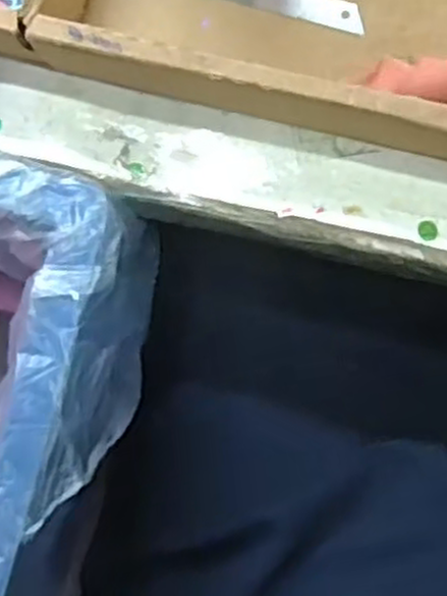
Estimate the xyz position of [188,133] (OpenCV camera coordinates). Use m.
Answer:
(-0.019, -0.089, 0.416)

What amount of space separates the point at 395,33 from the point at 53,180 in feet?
0.651

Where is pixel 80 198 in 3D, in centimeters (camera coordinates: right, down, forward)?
(-7.0, -5.1, 39.5)

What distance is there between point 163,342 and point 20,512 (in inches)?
6.22

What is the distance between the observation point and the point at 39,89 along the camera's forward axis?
42.6 centimetres

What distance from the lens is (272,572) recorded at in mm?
484

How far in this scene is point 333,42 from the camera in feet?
1.341

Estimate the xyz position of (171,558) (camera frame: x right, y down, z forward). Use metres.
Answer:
(-0.027, 0.150, 0.507)

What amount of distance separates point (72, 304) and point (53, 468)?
75mm

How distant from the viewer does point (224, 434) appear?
1.667 ft

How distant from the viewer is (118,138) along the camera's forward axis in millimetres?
421

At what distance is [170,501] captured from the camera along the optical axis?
20.17 inches

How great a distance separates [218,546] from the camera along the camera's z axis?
19.58 inches

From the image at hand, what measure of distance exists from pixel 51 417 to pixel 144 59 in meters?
0.172

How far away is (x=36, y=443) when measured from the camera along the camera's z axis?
0.392 m

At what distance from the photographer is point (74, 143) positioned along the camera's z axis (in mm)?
421
